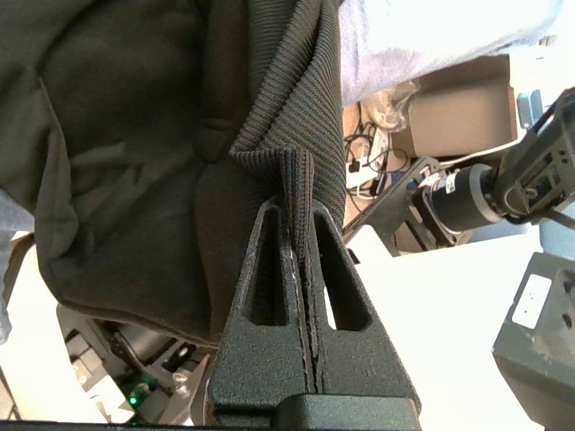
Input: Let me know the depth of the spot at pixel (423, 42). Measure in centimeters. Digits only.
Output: 63.1
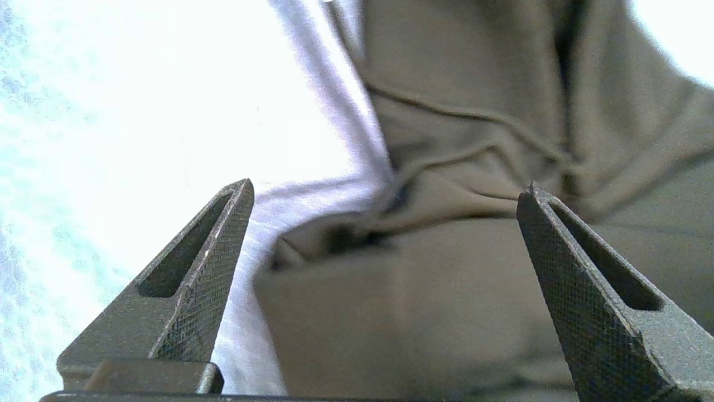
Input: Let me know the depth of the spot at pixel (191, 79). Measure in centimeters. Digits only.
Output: 16.7
